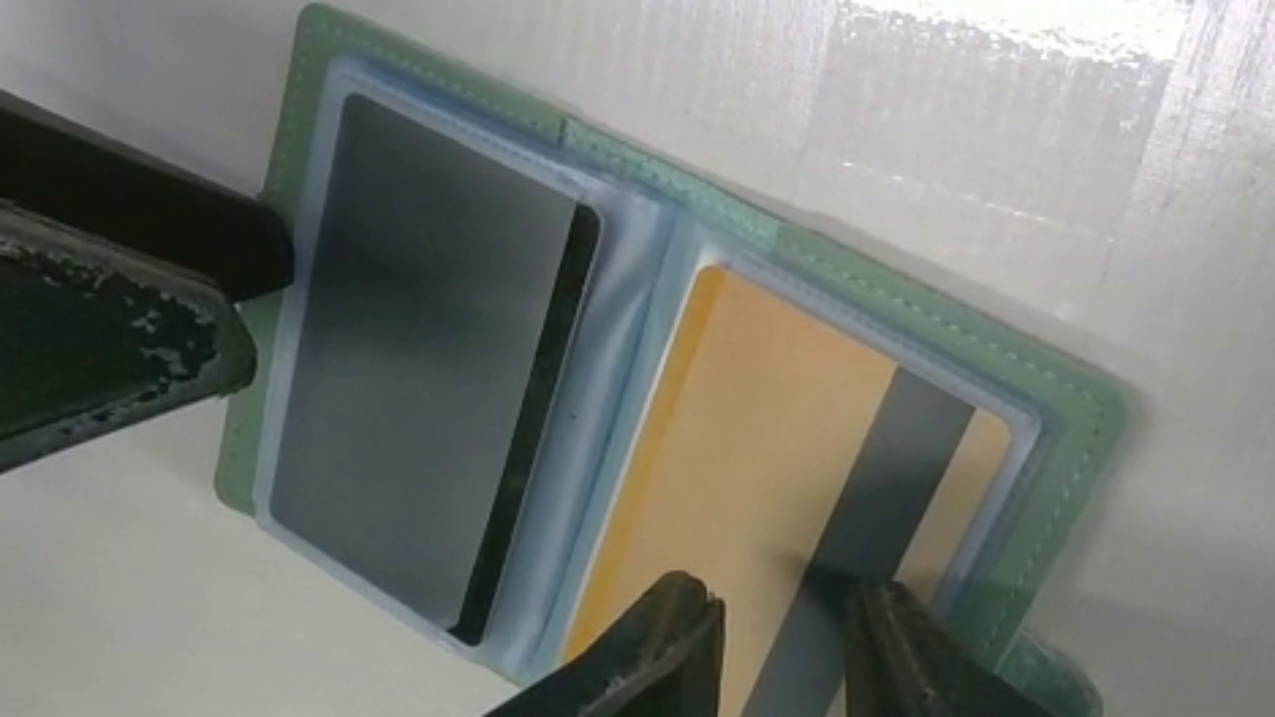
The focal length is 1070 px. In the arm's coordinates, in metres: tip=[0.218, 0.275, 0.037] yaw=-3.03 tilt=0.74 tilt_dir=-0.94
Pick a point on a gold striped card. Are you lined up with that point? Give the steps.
Gold striped card: at (800, 465)
Spot straight below the gripper: (833, 562)
Gap right in the image ≈ -0.006 m
Gap up in the image ≈ 0.015 m
Image right, in the arm's axes = (cos(yaw), sin(yaw)) = (cos(-3.03), sin(-3.03)) = (-0.994, -0.111)
Image up, in the arm's axes = (-sin(yaw), cos(yaw)) = (0.111, -0.994)
Move = gap right × image right + gap up × image up = -0.006 × (-0.994, -0.111) + 0.015 × (0.111, -0.994) = (0.008, -0.014) m
New position = tip + move = (0.218, 0.275) + (0.008, -0.014) = (0.226, 0.261) m
Length of the move = √(0.008² + (-0.014)²) = 0.016 m
Lined up (within 0.02 m)? 0.016 < 0.02, so yes
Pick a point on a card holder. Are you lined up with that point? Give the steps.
Card holder: at (566, 376)
Spot straight below the gripper: (833, 562)
Gap right in the image ≈ -0.048 m
Gap up in the image ≈ 0.026 m
Image right, in the arm's axes = (cos(yaw), sin(yaw)) = (cos(-3.03), sin(-3.03)) = (-0.994, -0.111)
Image up, in the arm's axes = (-sin(yaw), cos(yaw)) = (0.111, -0.994)
Move = gap right × image right + gap up × image up = -0.048 × (-0.994, -0.111) + 0.026 × (0.111, -0.994) = (0.051, -0.021) m
New position = tip + move = (0.218, 0.275) + (0.051, -0.021) = (0.269, 0.254) m
Length of the move = √(0.051² + (-0.021)²) = 0.055 m
Lined up (within 0.02 m)? 0.055 ≥ 0.02, so no
